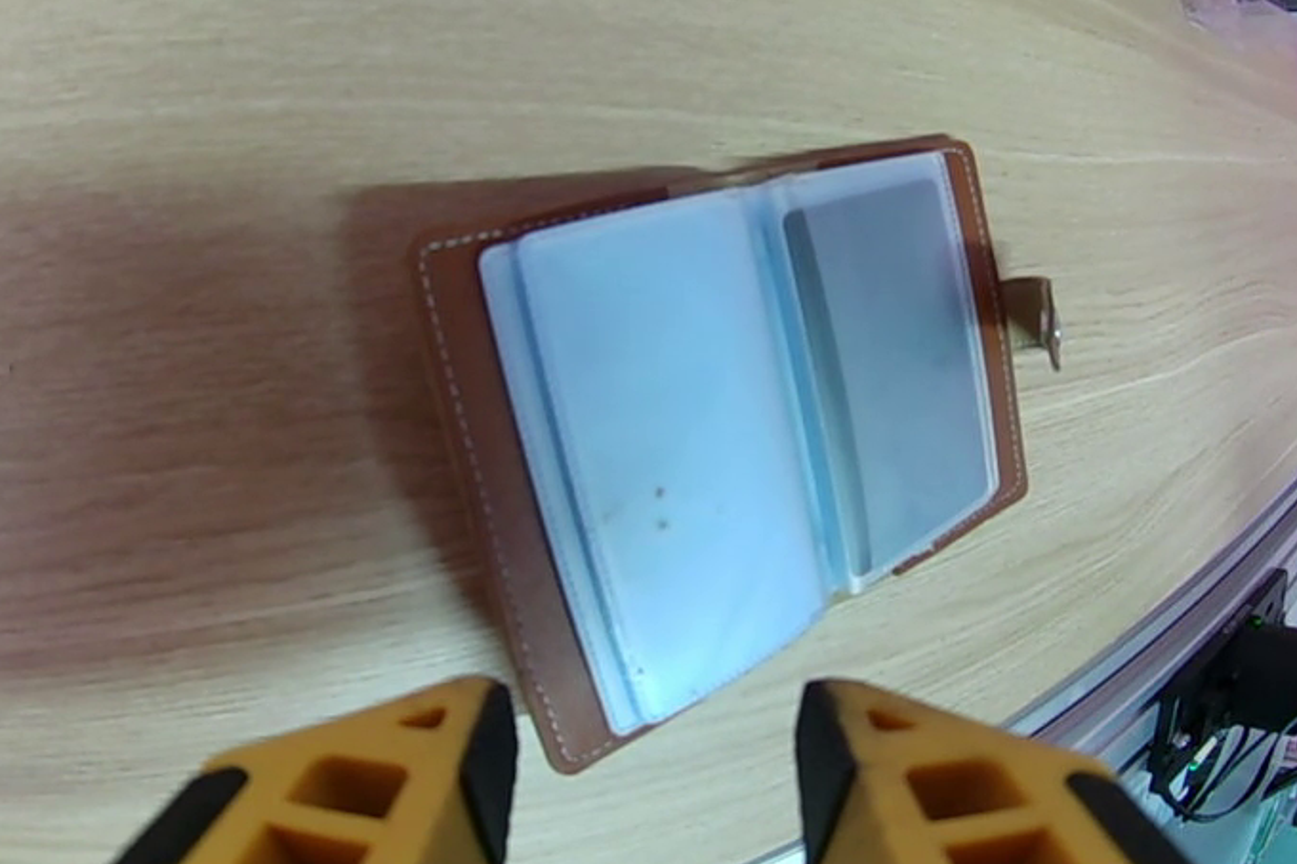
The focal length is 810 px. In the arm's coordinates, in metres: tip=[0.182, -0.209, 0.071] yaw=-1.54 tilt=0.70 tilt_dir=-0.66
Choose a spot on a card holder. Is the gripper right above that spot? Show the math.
Card holder: at (685, 420)
Where the gripper would land: (520, 601)
Offset right in the image ≈ 0.034 m
Offset up in the image ≈ 0.031 m
Image right, in the arm's axes = (cos(yaw), sin(yaw)) = (cos(-1.54), sin(-1.54)) = (0.031, -1.000)
Image up, in the arm's axes = (-sin(yaw), cos(yaw)) = (1.000, 0.031)
Move = offset right × image right + offset up × image up = 0.034 × (0.031, -1.000) + 0.031 × (1.000, 0.031) = (0.032, -0.033) m
Target = tip + move = (0.182, -0.209) + (0.032, -0.033) = (0.214, -0.242) m
Distance to move = √(0.032² + (-0.033)²) = 0.046 m
Lined up (within 0.02 m)? 0.046 ≥ 0.02, so no
